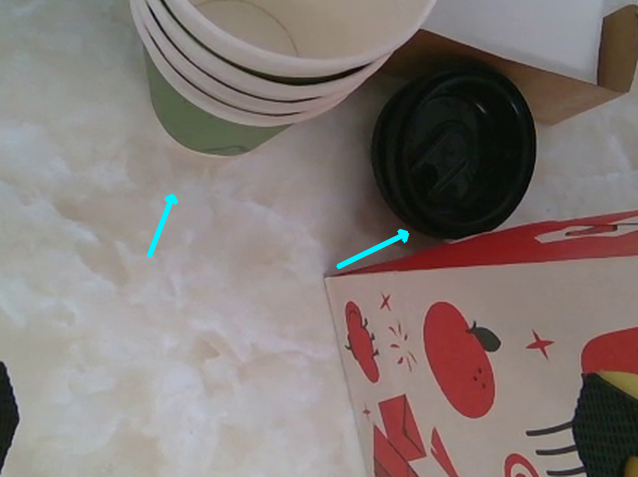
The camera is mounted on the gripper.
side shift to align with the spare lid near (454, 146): 0.086 m to the right.
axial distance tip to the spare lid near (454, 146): 0.221 m.
